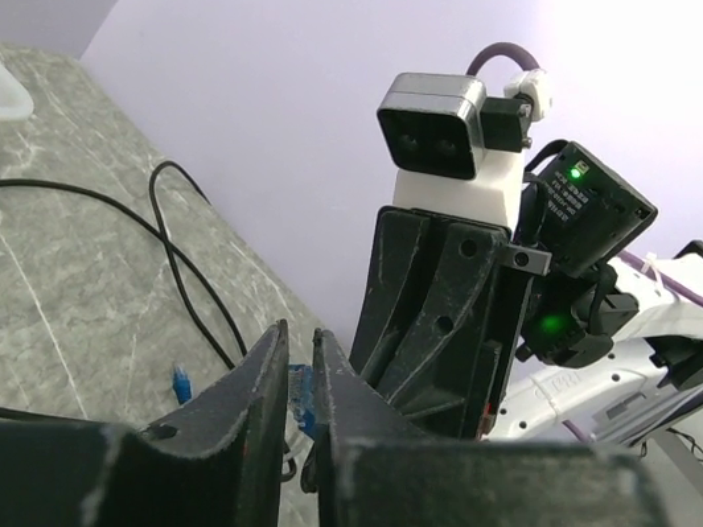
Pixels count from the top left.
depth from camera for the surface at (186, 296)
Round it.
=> 23 inches
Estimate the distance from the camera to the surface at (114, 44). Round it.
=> 32 inches
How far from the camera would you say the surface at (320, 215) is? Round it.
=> 32 inches
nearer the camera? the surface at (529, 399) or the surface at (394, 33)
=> The surface at (529, 399)
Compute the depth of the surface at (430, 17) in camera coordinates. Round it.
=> 28 inches
